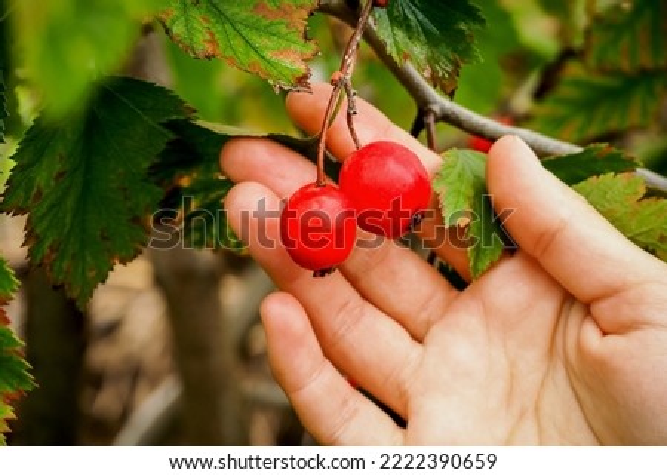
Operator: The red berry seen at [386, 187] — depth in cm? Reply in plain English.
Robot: The distance from the camera to the red berry seen at [386, 187] is 24.7 cm.
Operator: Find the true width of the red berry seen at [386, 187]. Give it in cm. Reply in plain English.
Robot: The estimated width of the red berry seen at [386, 187] is 2.0 cm.
